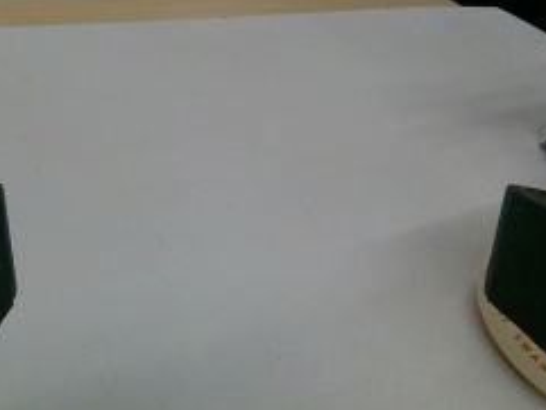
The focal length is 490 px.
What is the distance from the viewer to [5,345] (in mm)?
180

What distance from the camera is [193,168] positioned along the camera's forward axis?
11.14 inches

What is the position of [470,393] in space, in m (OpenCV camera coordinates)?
(0.085, 0.082, 0.227)

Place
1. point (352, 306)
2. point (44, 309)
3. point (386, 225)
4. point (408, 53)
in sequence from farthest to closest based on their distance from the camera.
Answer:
1. point (408, 53)
2. point (386, 225)
3. point (352, 306)
4. point (44, 309)

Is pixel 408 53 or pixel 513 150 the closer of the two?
pixel 513 150

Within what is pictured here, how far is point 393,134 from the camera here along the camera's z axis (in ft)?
1.201

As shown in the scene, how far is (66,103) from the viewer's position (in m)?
0.296

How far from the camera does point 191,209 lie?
0.852 ft

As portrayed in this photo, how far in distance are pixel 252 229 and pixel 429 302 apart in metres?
0.096

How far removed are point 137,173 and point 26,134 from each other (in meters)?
0.069

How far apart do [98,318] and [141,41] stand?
250 millimetres

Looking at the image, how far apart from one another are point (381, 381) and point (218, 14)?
391mm

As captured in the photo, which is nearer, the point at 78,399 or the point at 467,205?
the point at 78,399

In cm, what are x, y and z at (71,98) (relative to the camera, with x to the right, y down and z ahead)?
(-13.0, -6.9, 30.1)

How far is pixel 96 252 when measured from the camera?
22.3 cm

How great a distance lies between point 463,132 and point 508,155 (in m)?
0.036

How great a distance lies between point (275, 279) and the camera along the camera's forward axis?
24.1 cm

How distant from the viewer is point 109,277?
0.216 meters

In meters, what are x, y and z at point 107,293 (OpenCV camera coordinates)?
(-0.073, 0.039, 0.209)

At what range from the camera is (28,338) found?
0.607 feet

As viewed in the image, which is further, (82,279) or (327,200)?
(327,200)

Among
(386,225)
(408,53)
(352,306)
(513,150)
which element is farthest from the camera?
(408,53)

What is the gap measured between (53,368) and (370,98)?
12.09 inches
